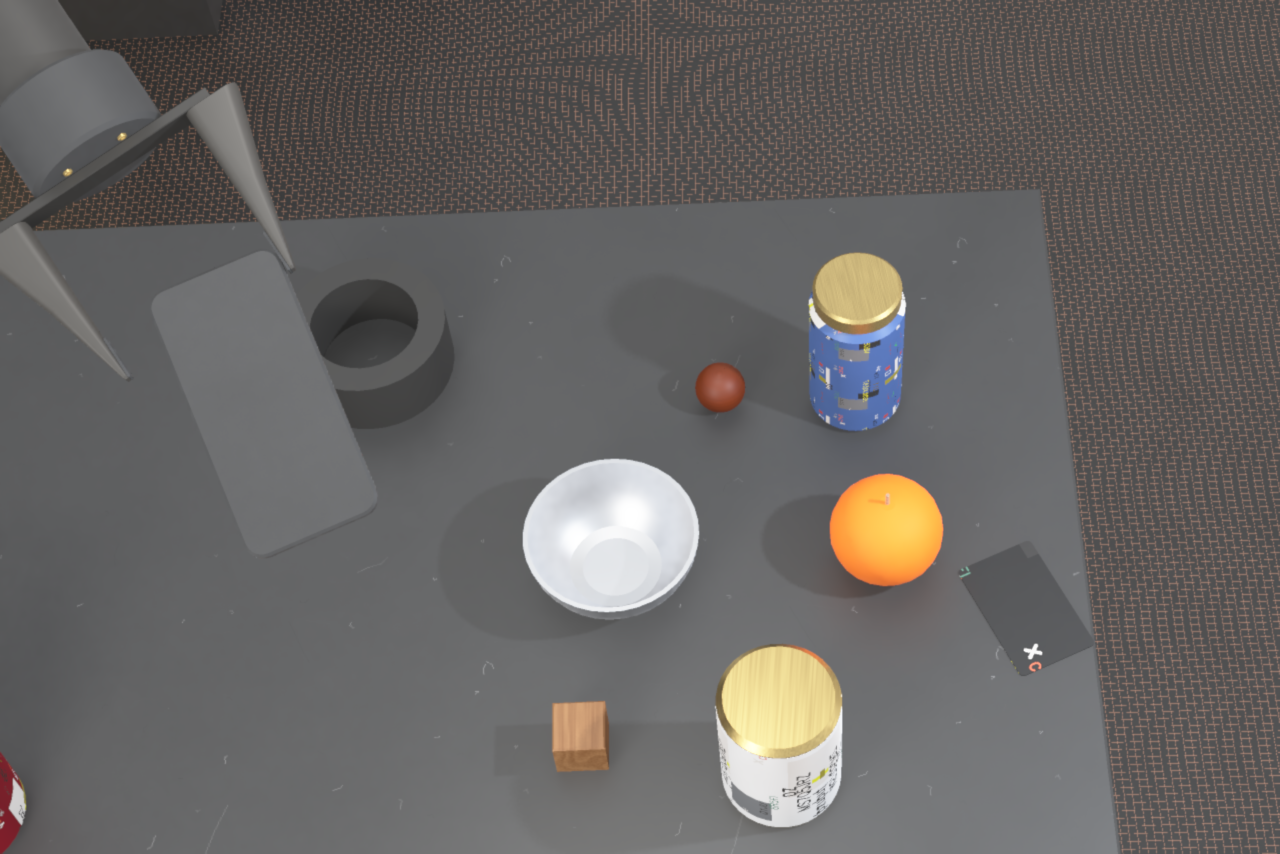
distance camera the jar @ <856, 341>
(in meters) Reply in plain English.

1.44 meters, roughly.

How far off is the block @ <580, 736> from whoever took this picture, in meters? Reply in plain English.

About 1.39 meters from the camera.

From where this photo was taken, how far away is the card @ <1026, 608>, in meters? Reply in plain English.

Roughly 1.45 meters from the viewpoint.

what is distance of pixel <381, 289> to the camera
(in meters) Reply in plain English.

That's 1.58 meters.

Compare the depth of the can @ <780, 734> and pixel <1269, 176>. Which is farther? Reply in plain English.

Pixel <1269, 176> is further.

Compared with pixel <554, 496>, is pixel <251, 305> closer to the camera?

Yes

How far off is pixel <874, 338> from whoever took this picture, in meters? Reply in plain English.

I'd estimate 1.44 meters.

